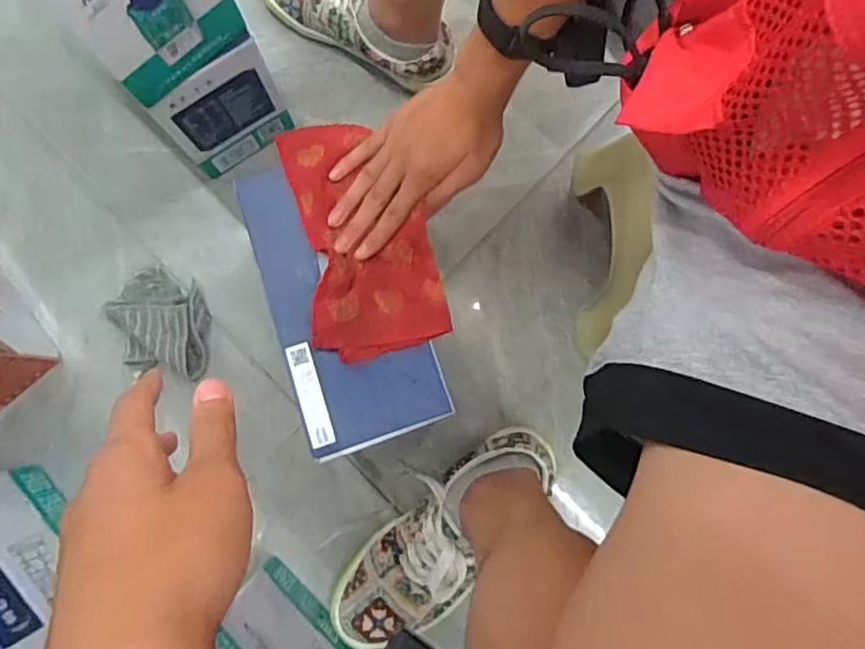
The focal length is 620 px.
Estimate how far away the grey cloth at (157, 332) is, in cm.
72.4
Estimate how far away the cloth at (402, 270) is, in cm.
55.7
